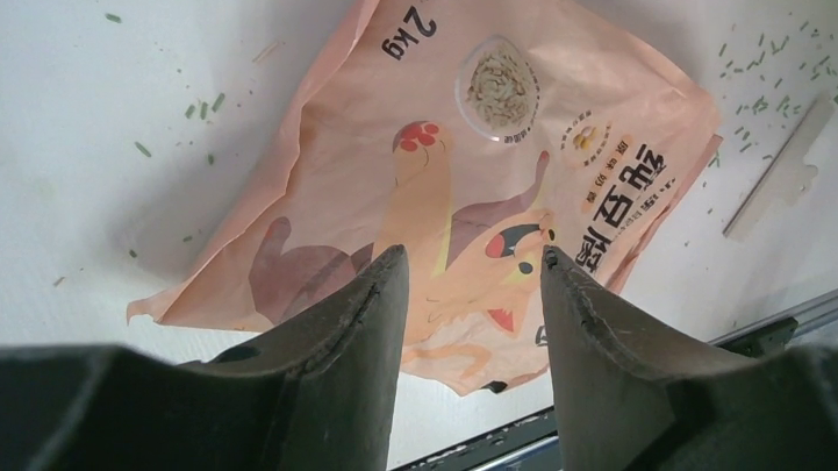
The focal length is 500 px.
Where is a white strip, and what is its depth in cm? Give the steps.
Position in the image: (774, 178)
Opposite edges: (745, 239), (834, 110)
Size in pixels = √((834 − 745)² + (239 − 110)²) = 157 px
Actual size ≈ 14.2 cm
Depth = focal length × actual size / size in pixels = 500 × 14.2 / 157 = 45.2 cm
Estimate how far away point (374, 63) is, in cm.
23.0
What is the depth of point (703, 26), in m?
0.344
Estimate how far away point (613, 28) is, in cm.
27.9
